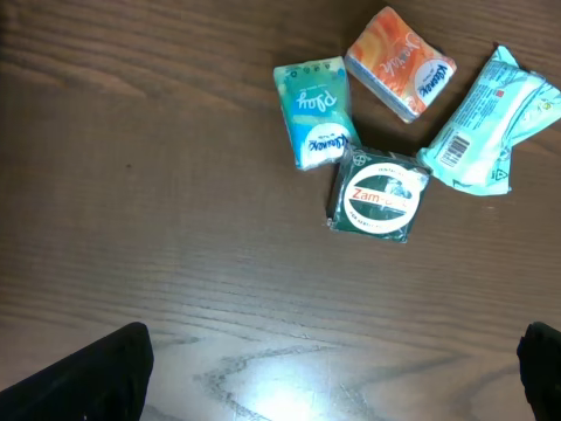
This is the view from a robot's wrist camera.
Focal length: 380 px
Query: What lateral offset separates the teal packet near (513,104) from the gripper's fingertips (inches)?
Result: right by 5.4 inches
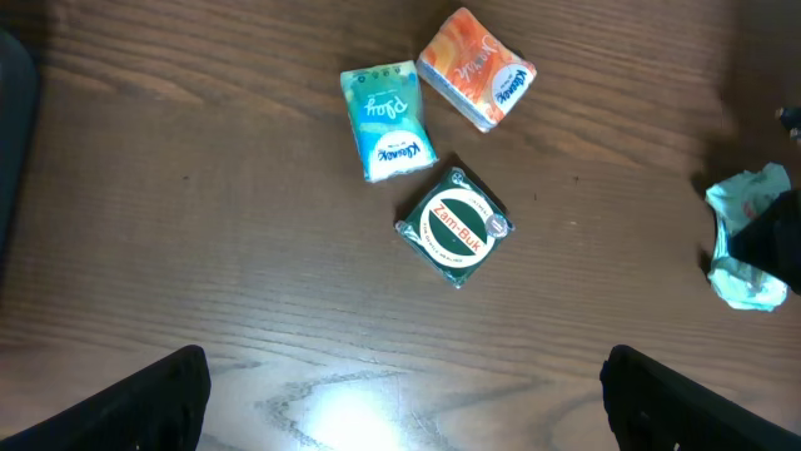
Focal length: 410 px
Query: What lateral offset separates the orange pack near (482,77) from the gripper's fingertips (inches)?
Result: right by 2.2 inches
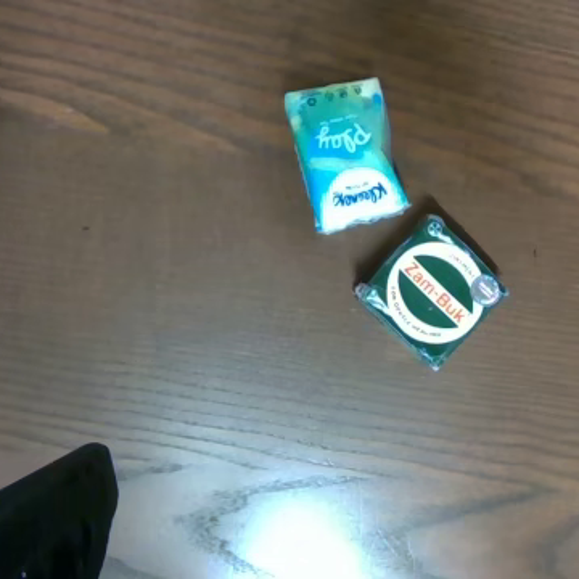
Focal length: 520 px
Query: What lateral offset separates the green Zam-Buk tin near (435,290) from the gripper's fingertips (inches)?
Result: right by 1.5 inches
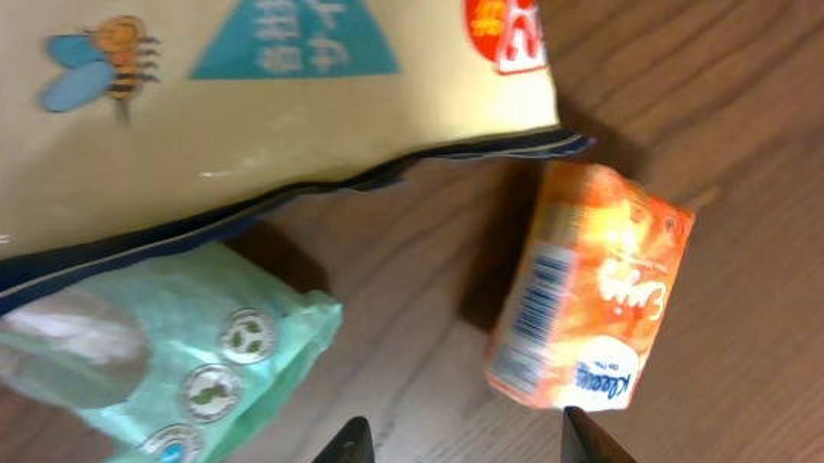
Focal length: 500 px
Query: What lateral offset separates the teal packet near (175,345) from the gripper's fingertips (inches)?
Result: left by 2.5 inches
